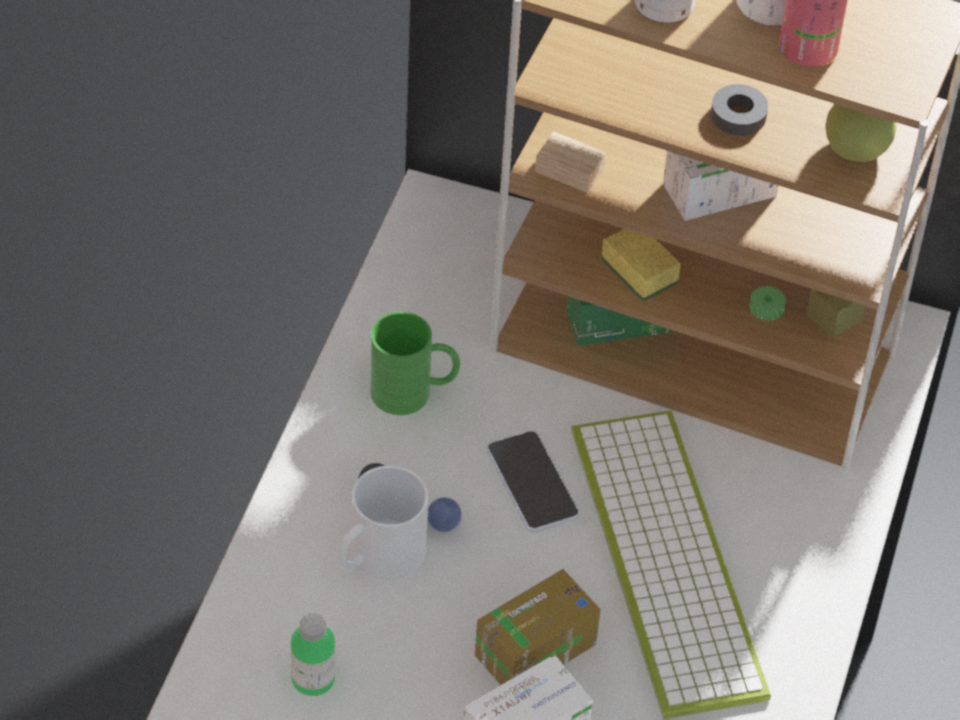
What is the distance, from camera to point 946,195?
3552mm

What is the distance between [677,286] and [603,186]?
0.18m

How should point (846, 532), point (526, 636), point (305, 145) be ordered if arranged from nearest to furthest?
point (526, 636) < point (846, 532) < point (305, 145)

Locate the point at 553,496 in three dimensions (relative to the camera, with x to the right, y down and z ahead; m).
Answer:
(0.090, 0.167, 3.448)

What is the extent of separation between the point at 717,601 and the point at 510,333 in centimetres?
47.7

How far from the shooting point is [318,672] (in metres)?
3.22

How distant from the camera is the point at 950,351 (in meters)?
4.67

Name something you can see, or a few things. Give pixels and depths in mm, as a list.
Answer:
- cube (833, 312): 3396 mm
- keyboard (669, 565): 3378 mm

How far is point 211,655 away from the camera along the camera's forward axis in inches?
129.47

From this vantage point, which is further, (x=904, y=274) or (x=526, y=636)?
(x=904, y=274)

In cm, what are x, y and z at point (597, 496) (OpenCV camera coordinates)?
(14.3, 16.7, 344.3)

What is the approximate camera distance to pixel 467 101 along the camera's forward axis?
3.70m

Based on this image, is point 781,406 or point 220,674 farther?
point 781,406

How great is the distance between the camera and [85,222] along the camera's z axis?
4.77 m

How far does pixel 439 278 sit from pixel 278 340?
3.236 feet

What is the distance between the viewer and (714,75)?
129.34 inches

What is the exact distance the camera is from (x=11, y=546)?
170.70 inches

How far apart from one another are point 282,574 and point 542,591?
322 millimetres
